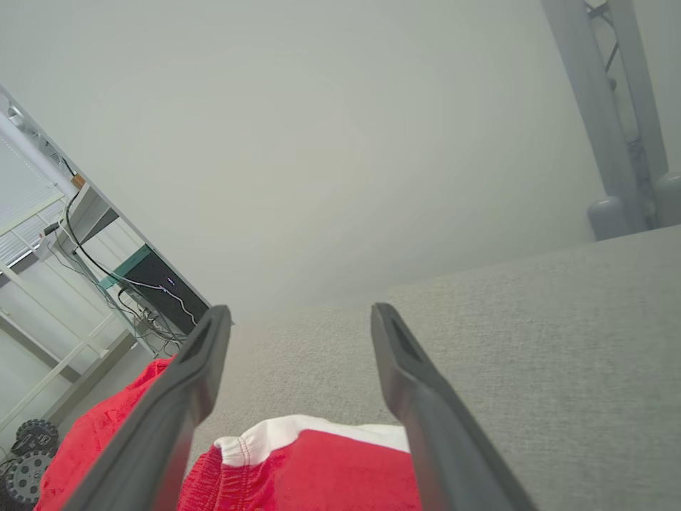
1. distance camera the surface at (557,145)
Around 48.6 centimeters.
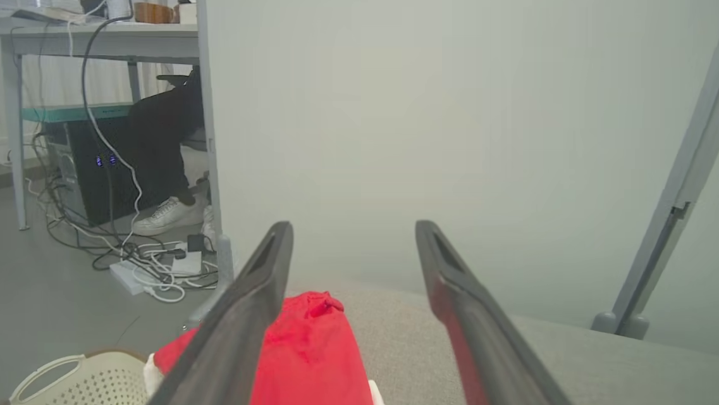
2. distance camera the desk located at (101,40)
Around 83.7 centimeters.
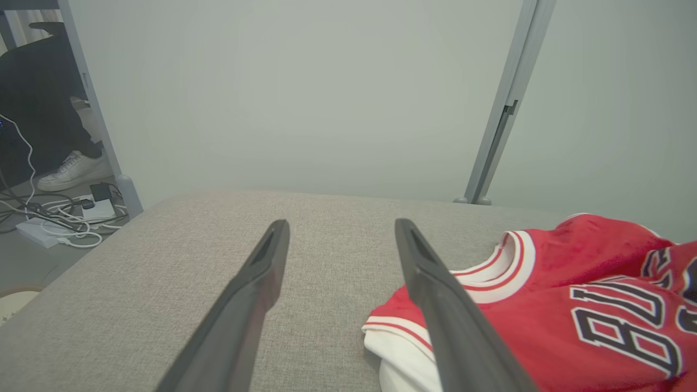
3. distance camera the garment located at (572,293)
Around 19.7 centimeters.
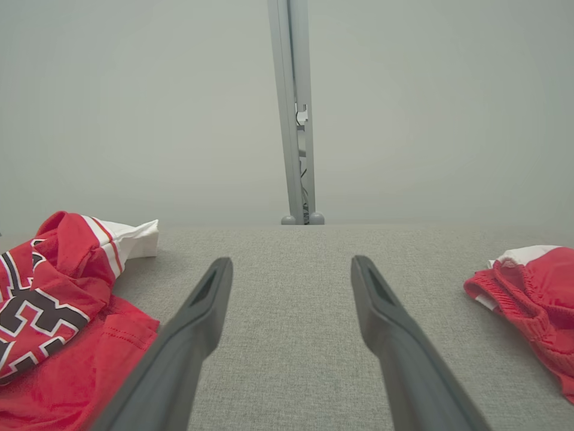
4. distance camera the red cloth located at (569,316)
Around 21.0 centimeters.
